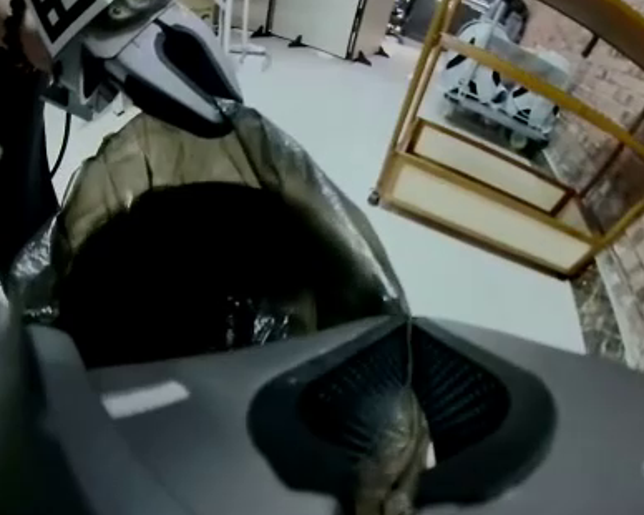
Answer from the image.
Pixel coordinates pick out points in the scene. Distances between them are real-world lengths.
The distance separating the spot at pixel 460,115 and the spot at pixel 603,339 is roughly 142.2 centimeters.
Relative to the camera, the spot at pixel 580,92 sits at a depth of 58.3 centimeters.
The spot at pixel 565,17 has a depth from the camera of 68.6 centimeters.
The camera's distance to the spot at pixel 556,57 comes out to 58.8 centimeters.
